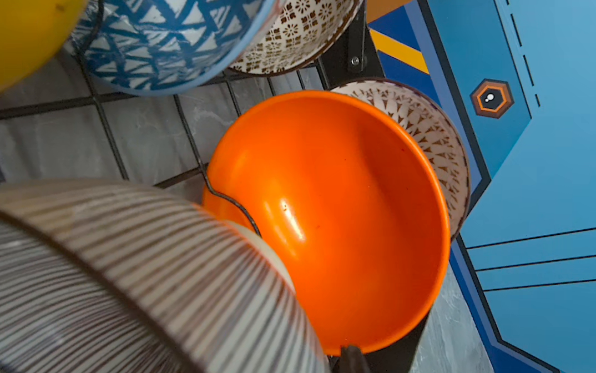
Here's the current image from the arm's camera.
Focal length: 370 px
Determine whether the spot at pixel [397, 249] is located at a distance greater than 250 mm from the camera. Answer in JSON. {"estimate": false}
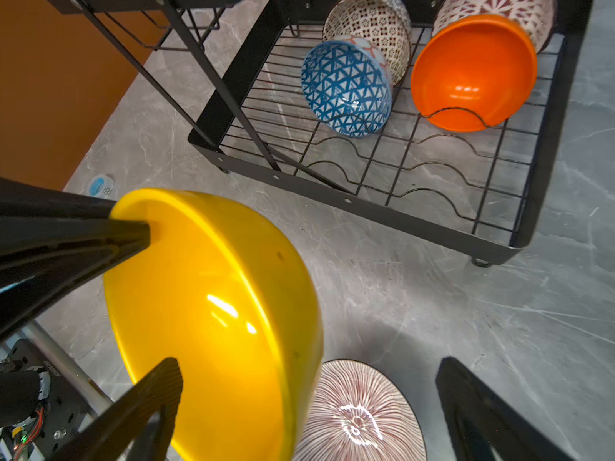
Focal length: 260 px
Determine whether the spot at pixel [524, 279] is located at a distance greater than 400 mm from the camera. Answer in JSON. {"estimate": false}
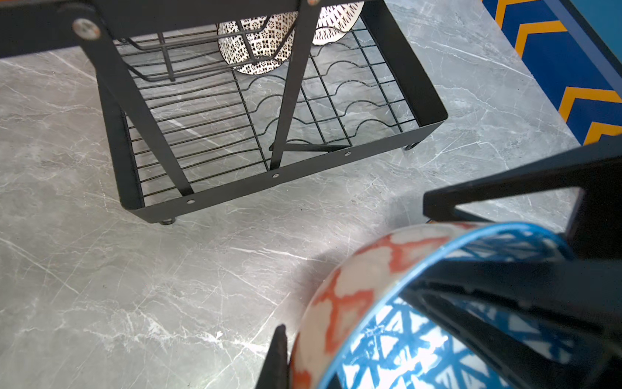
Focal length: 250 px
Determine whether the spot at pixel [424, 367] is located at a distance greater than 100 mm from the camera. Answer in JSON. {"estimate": true}
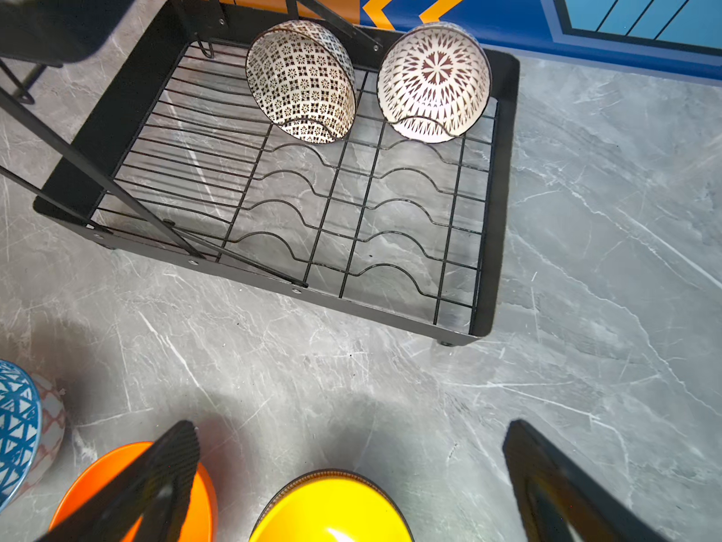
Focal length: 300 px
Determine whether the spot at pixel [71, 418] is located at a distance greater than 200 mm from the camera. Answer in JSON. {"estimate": true}
